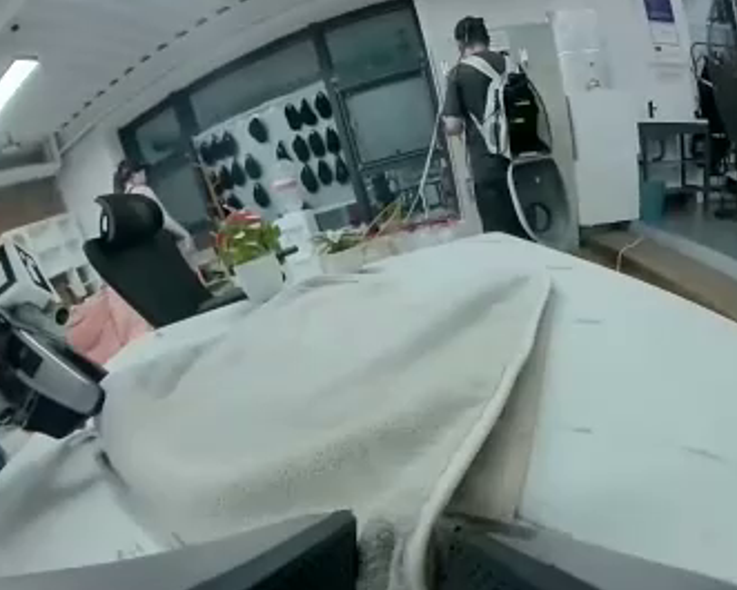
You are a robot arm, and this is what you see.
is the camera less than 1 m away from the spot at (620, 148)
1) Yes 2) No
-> 2
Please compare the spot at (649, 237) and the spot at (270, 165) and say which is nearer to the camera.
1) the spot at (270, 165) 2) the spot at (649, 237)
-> 2
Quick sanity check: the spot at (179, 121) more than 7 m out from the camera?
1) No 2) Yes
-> 1
